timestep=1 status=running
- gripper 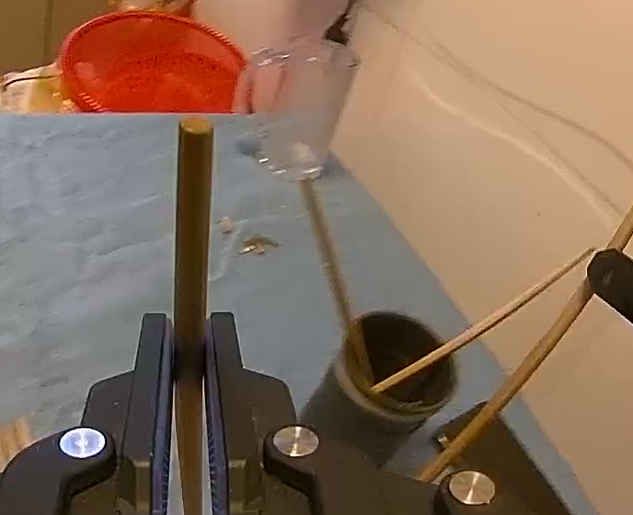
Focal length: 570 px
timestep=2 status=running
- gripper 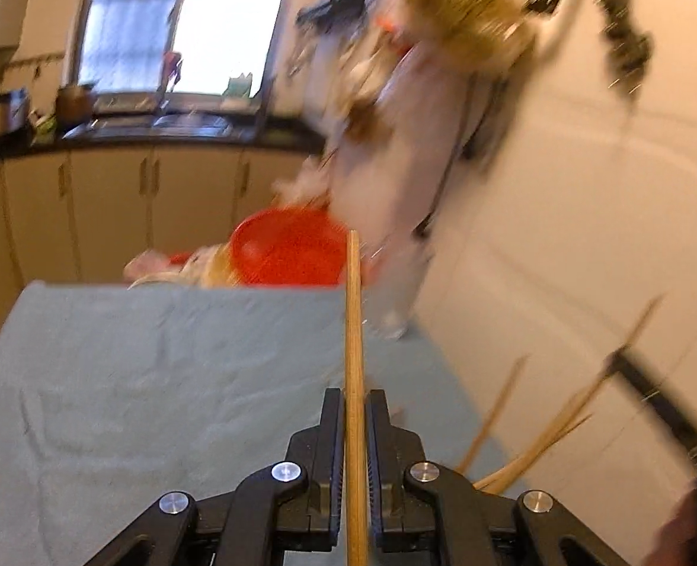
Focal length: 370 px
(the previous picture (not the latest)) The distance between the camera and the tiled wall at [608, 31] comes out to 0.489 meters.
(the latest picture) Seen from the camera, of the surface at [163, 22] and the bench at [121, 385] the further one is the surface at [163, 22].
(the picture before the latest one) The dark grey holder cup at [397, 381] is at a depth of 0.378 meters.
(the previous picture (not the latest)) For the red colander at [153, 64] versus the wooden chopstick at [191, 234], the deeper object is the red colander.
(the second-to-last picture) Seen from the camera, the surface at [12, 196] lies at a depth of 0.472 meters.
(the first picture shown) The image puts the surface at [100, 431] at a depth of 0.080 meters.
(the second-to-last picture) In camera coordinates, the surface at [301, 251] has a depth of 0.559 meters.
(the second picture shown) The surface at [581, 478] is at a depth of 0.404 meters.
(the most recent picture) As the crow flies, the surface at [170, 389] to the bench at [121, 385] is 0.066 meters.
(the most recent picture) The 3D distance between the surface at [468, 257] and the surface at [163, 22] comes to 1.944 meters.
